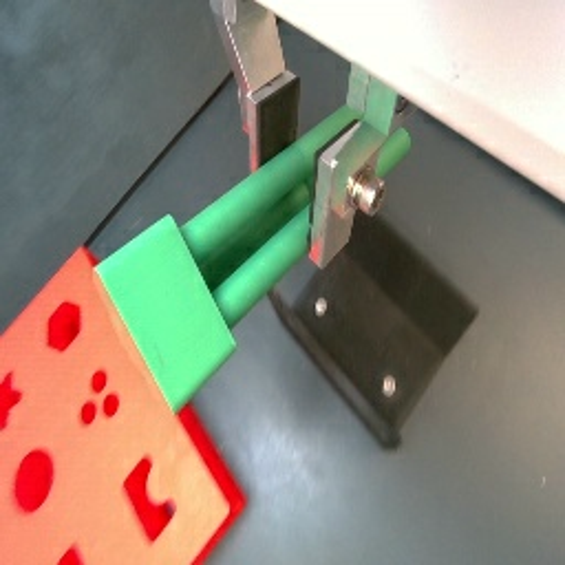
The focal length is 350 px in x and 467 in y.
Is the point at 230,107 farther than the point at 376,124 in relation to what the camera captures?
Yes

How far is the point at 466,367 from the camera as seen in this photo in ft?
0.930

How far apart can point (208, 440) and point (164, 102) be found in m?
0.275

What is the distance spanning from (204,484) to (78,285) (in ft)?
0.592

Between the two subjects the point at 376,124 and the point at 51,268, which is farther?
the point at 51,268

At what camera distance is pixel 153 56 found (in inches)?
14.52

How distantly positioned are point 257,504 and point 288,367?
0.089 m

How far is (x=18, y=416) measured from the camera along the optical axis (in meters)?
0.292

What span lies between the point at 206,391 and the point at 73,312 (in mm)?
138

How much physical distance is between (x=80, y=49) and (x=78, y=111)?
0.146 feet

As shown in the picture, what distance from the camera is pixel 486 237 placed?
0.308 meters

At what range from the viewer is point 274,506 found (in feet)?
0.932

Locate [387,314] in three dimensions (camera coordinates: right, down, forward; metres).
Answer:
(0.097, 0.019, 0.300)

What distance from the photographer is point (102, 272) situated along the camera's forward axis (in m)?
0.102

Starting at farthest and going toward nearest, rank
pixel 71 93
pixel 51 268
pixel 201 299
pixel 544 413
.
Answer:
pixel 51 268 → pixel 71 93 → pixel 544 413 → pixel 201 299

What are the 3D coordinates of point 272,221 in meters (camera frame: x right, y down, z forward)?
(-0.001, -0.021, 0.153)

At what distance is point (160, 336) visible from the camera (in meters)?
0.104

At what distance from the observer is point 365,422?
11.32 inches

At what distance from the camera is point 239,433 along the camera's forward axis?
11.97 inches

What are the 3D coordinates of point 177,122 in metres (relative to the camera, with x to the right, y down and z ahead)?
(-0.112, -0.139, 0.392)

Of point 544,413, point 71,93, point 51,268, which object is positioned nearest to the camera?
point 544,413

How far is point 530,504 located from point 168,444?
27.1 cm

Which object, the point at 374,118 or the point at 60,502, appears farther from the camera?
the point at 60,502
